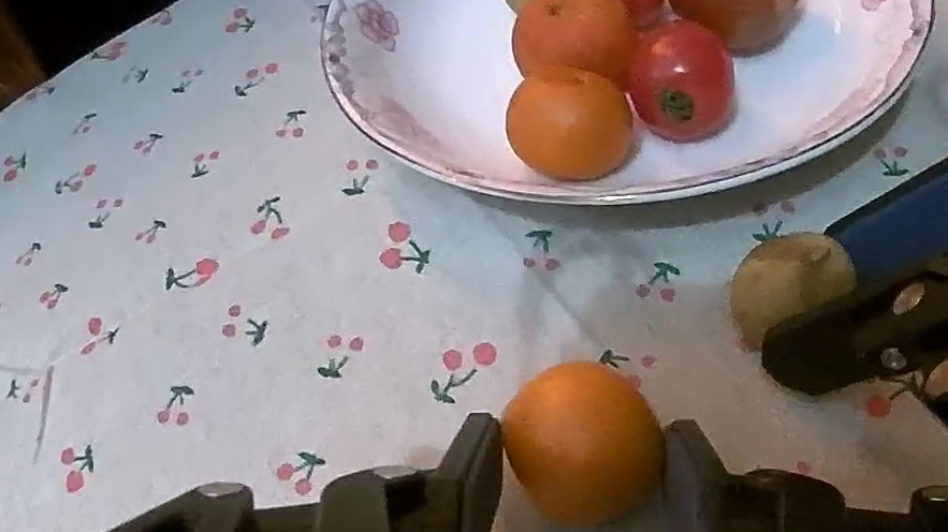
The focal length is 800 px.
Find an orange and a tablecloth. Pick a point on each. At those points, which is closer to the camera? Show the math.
Orange: at (584, 441), depth: about 14.4 cm
Tablecloth: at (145, 278), depth: about 22.0 cm
Comparison: 14.4 < 22.0
Closer: orange
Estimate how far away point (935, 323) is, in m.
0.11
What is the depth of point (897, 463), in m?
0.16
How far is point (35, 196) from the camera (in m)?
0.25
